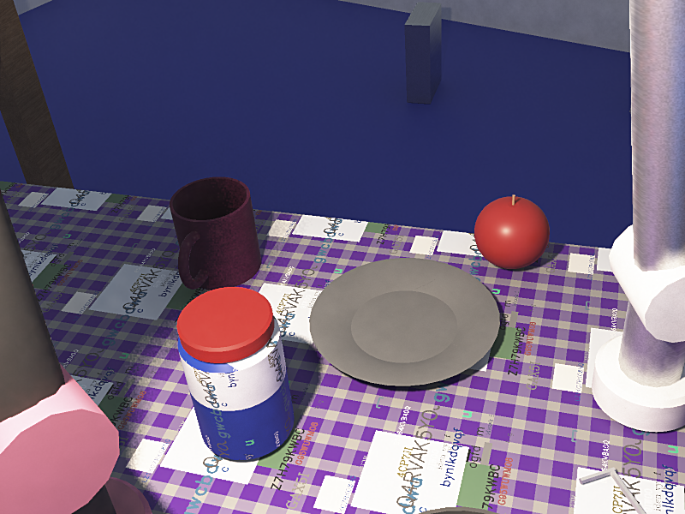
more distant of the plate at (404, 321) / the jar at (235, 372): plate
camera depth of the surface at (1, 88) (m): 2.064
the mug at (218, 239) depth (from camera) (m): 0.782
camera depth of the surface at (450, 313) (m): 0.759
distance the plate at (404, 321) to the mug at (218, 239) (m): 0.191
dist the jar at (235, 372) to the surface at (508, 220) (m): 0.316
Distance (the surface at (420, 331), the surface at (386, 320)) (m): 0.034
